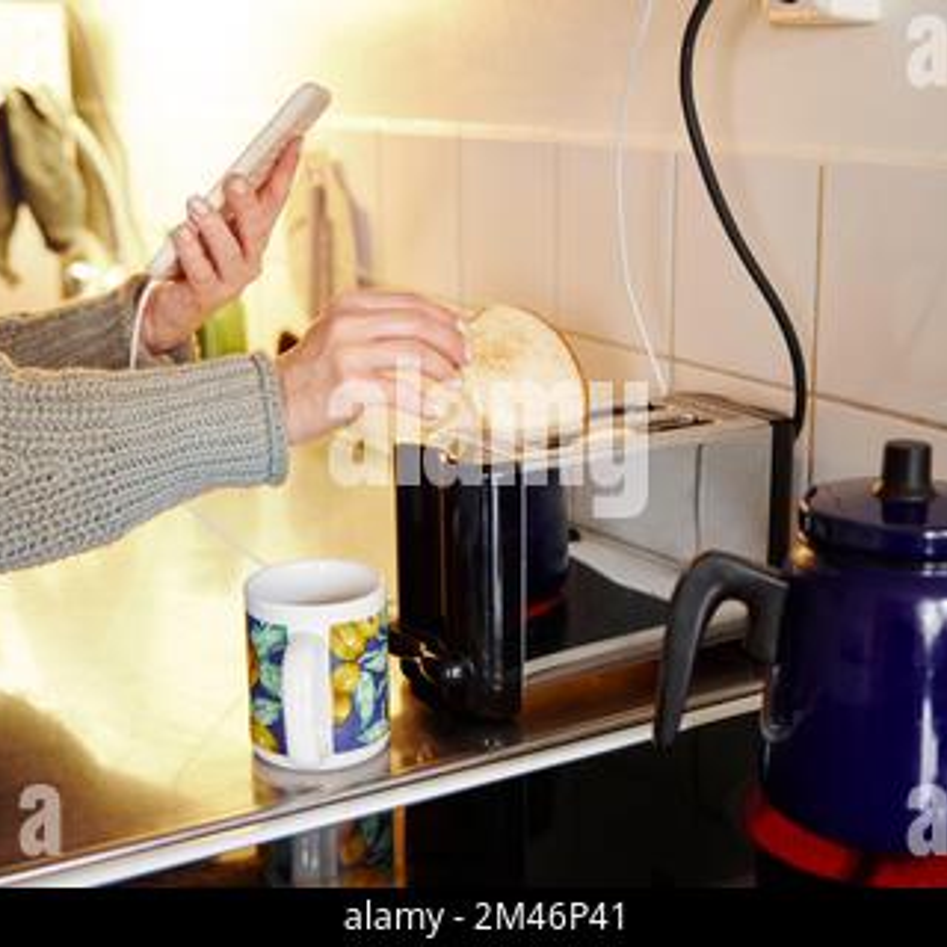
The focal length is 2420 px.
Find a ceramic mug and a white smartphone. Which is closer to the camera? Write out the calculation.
Ceramic mug: pixel (318, 664), depth: about 123.0 cm
White smartphone: pixel (255, 158), depth: about 147.5 cm
Comparison: 123.0 < 147.5
Answer: ceramic mug
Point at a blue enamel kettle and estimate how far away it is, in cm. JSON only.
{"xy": [892, 661], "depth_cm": 110.9}
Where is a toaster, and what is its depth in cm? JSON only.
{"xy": [572, 543], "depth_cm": 132.7}
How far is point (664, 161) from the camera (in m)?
1.50
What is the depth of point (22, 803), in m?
1.24
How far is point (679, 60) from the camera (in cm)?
145.2
